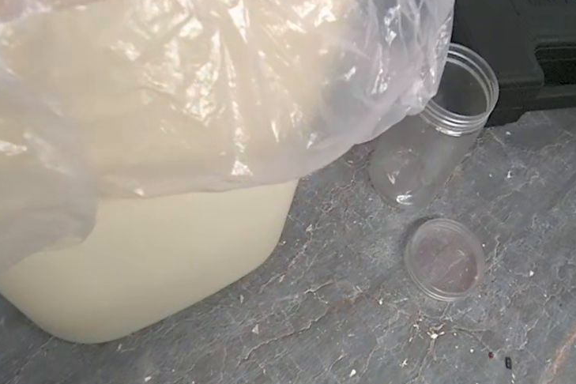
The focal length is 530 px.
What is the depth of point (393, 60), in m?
0.20
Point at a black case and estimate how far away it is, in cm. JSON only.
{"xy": [547, 14], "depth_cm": 51.1}
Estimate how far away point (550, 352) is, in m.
0.43
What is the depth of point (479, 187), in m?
0.49
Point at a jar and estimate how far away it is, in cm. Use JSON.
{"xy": [421, 149], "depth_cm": 38.8}
